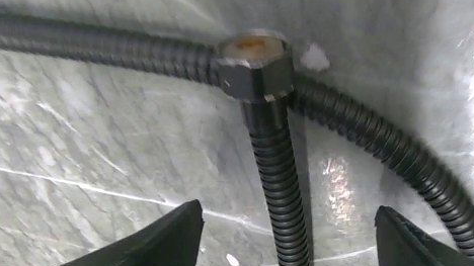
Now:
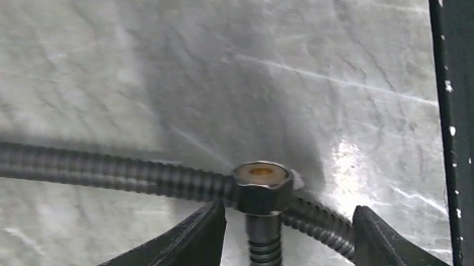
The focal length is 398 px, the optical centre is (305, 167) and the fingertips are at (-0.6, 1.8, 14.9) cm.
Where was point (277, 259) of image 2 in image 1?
[285, 154]
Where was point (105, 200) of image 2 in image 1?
[116, 78]
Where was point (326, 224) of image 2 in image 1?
[351, 116]
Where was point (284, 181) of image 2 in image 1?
[273, 59]
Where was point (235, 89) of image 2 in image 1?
out of view
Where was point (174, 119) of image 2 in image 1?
out of view
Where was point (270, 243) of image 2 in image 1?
[273, 134]
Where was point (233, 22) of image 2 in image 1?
out of view
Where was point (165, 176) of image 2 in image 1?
[158, 51]
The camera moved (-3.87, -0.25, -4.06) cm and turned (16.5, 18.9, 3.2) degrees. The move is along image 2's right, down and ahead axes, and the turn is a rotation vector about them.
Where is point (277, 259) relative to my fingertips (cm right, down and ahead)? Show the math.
In image 1: (285, 154)
Lens distortion: small
Without the rotation = (285, 154) rotated by (-16.5, -18.9, -3.2) degrees = (145, 281)
Disparity in x = 145 - 277 = -132 px
Pixels from centre = 145 - 305 = -160 px
Depth = (focal length × move right - pixels from centre × move ahead) / disparity = (398 × (-3.87) - (-160) × (-4.06)) / (-132) = (-1540.26 - 649.6) / (-132) = -2189.86 / (-132) = 16.6 cm
Right of the camera = (x - centre x) × depth / focal length = (277 - 305) × 16.6 / 398 = -1.2 cm
Down from the camera = (y - centre y) × depth / focal length = (259 - 167) × 16.6 / 398 = 3.8 cm
Offset = (right, down, depth) - fingertips = (-1.2, 3.8, 16.6) - (-0.6, 1.8, 14.9) = (-0.6, 2.0, 1.7) cm
Between the fingers? no
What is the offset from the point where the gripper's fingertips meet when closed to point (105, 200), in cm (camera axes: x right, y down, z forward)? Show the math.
In image 1: (116, 78)
Lens distortion: small
Without the rotation = (116, 78) rotated by (-16.5, -18.9, -3.2) degrees = (-79, 205)
Disparity in x = -79 - 105 = -184 px
Pixels from centre = -79 - 305 = -384 px
Depth = (focal length × move right - pixels from centre × move ahead) / disparity = (398 × (-3.87) - (-384) × (-4.06)) / (-184) = (-1540.26 - 1559.04) / (-184) = -3099.3 / (-184) = 16.8 cm
Right of the camera = (x - centre x) × depth / focal length = (105 - 305) × 16.8 / 398 = -8.4 cm
Down from the camera = (y - centre y) × depth / focal length = (200 - 167) × 16.8 / 398 = 1.4 cm
Offset = (right, down, depth) - fingertips = (-8.4, 1.4, 16.8) - (-0.6, 1.8, 14.9) = (-7.8, -0.4, 1.9) cm
Between the fingers? no
